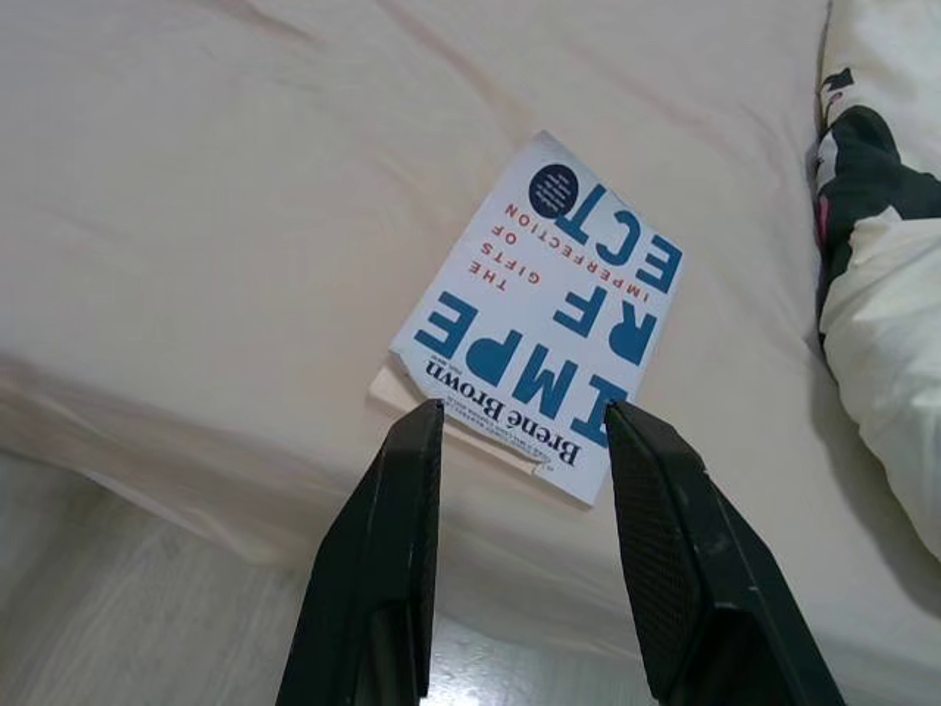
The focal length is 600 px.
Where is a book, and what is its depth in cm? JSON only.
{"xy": [543, 316], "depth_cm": 36.7}
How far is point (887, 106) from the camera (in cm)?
43.8
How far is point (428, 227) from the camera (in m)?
0.410
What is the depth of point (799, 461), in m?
0.351
